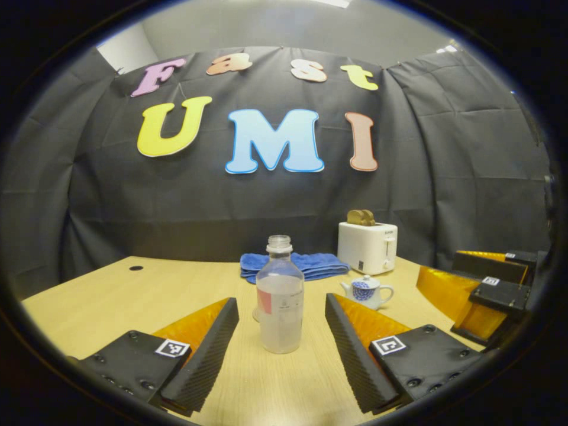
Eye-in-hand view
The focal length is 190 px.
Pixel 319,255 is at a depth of 64 centimeters.
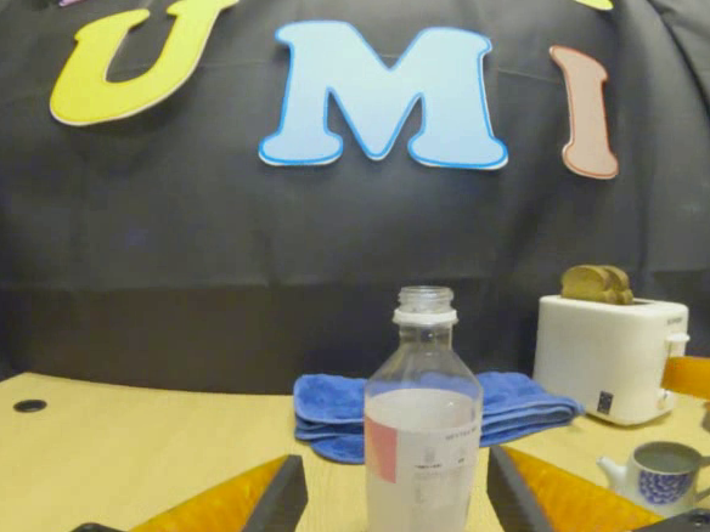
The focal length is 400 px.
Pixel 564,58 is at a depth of 58 centimeters.
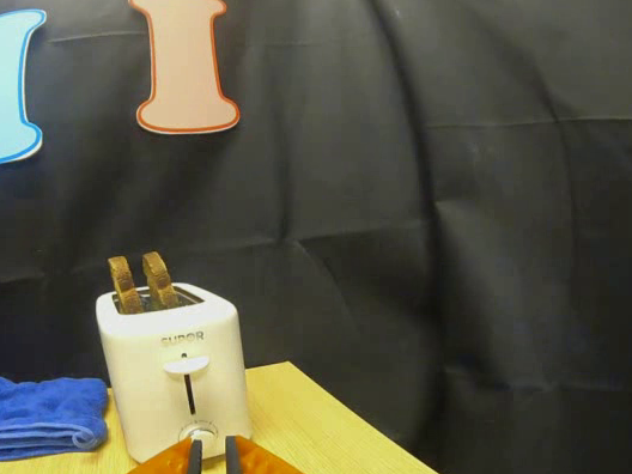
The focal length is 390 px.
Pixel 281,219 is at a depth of 61 centimeters.
